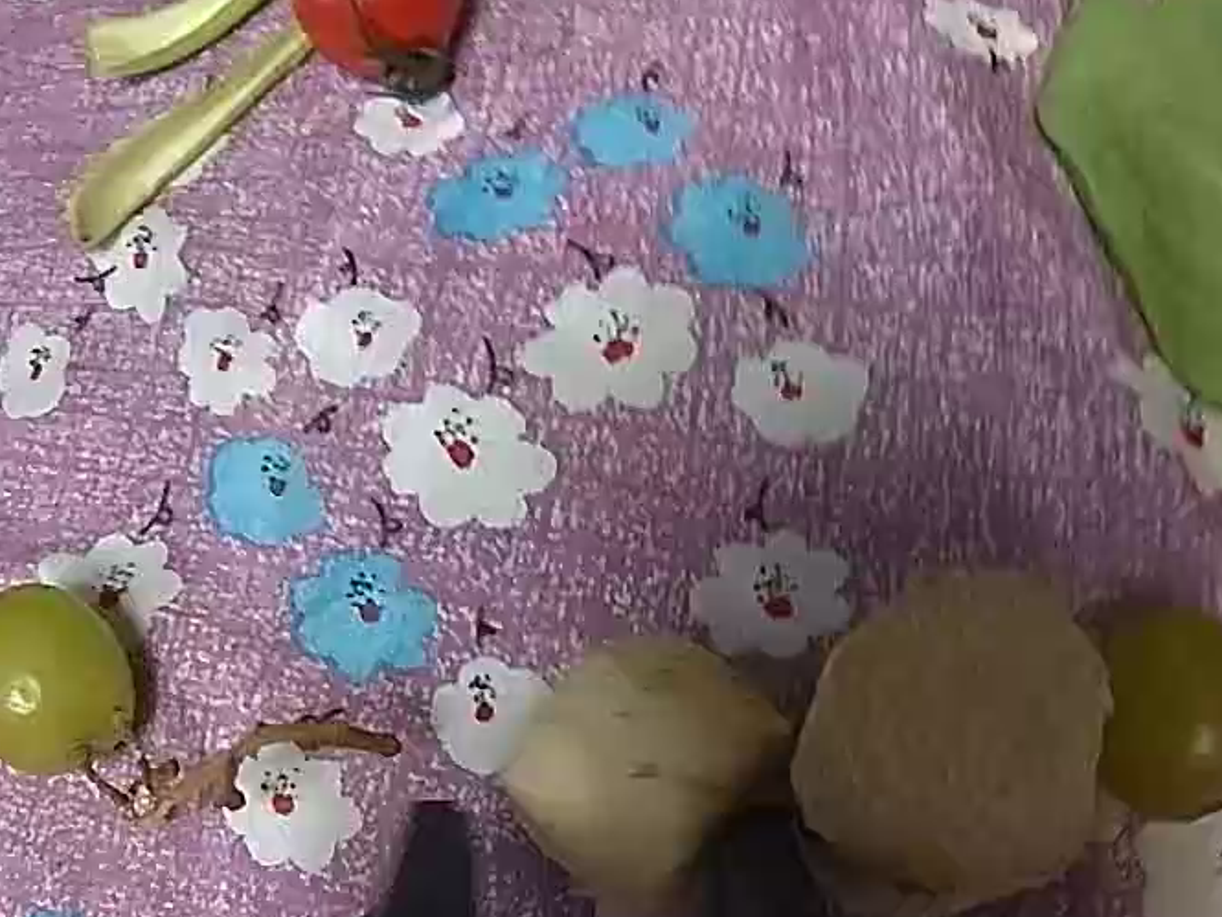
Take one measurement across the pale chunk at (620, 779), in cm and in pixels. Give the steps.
True size ≈ 3.0 cm
Opposite edges: (557, 864), (715, 655)
Apparent size = √((715 − 557)² + (864 − 655)²) = 262 px
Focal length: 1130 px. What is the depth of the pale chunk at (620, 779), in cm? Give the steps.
Distance = focal length × true size ÷ apparent size = 1130 × 3.0 ÷ 262 = 12.9 cm
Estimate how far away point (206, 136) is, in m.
0.198
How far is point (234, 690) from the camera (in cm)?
15.9
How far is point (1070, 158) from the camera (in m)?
0.159
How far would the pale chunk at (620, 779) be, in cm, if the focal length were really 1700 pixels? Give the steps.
Distance = focal length × true size ÷ apparent size = 1700 × 3.0 ÷ 262 = 19.5 cm
